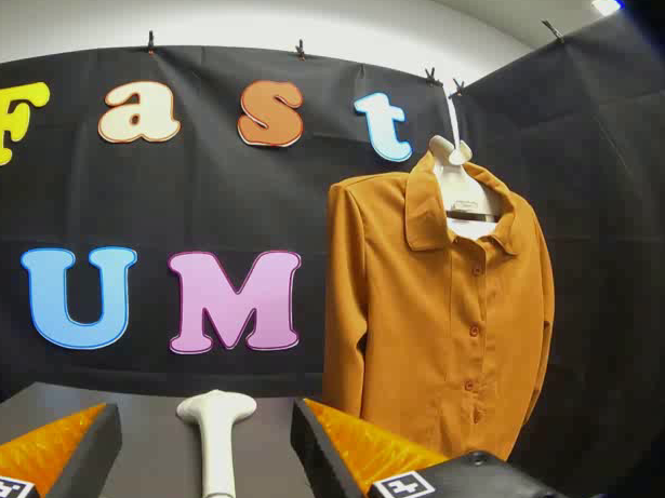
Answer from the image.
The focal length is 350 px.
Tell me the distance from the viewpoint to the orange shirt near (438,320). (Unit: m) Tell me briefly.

0.474 m or so.

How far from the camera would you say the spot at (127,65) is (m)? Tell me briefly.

Its depth is about 0.808 m.

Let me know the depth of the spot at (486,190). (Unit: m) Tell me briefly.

The camera is 0.553 m from the spot at (486,190).

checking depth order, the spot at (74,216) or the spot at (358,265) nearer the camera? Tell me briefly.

The spot at (358,265) is closest.

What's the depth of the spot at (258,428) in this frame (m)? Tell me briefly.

It's 0.438 m away.

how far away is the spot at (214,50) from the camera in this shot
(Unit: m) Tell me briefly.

That's 0.924 m.

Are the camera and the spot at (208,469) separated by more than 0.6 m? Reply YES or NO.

NO.

